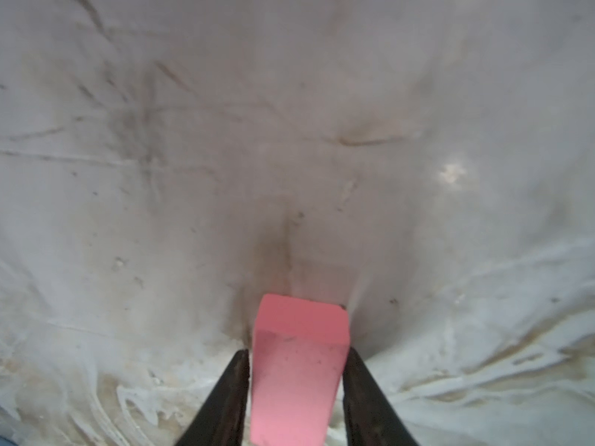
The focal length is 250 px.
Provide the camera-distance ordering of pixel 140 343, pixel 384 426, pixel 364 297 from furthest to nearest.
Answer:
pixel 140 343, pixel 364 297, pixel 384 426

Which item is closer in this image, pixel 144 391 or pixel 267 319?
pixel 267 319

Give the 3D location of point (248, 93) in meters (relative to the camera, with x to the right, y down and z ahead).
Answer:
(-0.012, -0.030, 0.062)

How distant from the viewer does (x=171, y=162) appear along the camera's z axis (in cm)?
7.1

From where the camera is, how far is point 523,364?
87 mm

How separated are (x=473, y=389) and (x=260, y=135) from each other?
0.374 feet

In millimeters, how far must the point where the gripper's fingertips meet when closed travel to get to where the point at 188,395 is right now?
61

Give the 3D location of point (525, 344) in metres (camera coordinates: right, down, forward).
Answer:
(0.076, 0.038, 0.084)

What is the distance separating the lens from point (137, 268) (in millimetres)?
89

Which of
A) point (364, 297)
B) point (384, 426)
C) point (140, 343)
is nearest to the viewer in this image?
point (384, 426)

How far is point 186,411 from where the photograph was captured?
12.4cm

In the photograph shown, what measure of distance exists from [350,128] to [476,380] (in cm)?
9.8

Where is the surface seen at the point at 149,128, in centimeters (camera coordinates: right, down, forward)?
(-4.1, -2.4, 6.8)

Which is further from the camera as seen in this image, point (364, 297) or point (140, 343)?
point (140, 343)

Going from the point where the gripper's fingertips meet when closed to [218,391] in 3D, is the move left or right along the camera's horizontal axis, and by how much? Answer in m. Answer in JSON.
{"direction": "left", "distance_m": 0.023}

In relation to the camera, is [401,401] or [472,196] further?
[401,401]

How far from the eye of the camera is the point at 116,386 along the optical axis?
4.83 inches

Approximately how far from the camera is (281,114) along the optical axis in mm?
63

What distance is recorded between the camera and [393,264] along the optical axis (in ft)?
0.251

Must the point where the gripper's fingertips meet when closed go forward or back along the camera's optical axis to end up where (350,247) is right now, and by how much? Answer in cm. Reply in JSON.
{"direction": "back", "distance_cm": 2.0}

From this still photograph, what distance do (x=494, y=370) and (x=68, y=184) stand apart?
15.6 centimetres

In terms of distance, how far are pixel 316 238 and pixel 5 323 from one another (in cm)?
14.7

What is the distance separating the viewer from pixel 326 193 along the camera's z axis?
0.229 ft

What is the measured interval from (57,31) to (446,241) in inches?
4.48

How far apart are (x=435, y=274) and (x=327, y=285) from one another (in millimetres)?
33

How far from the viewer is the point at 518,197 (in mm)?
65

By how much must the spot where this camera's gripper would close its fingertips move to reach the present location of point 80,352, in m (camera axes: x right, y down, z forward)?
(-0.100, 0.006, 0.019)
